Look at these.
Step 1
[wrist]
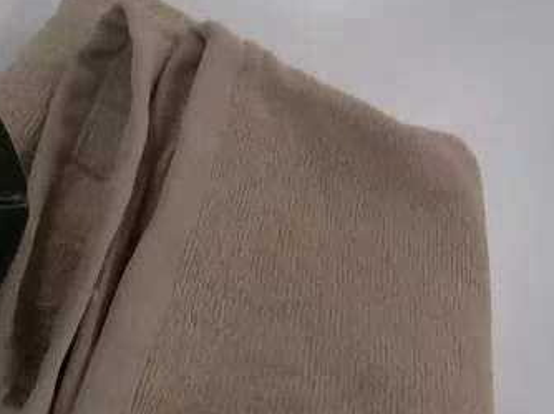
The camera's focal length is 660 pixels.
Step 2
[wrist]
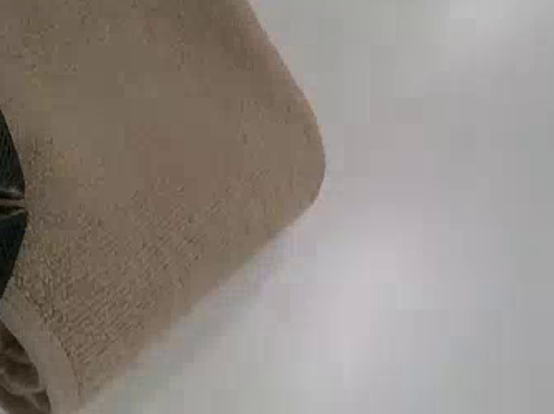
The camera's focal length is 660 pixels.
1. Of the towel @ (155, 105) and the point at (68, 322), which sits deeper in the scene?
Comparing how far the towel @ (155, 105) and the point at (68, 322) are from the camera, the farther is the towel @ (155, 105).
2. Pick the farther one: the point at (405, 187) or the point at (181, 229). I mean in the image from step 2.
Comparing how far the point at (405, 187) and the point at (181, 229) are from the camera, the farther is the point at (405, 187).
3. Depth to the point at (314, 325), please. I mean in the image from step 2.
The range from the camera to the point at (314, 325) is 34.5 cm.
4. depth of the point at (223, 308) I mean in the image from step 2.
The camera depth at the point at (223, 308) is 31.2 cm.
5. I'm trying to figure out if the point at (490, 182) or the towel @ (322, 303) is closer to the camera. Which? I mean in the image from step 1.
Between the point at (490, 182) and the towel @ (322, 303), the lens is nearest to the towel @ (322, 303).
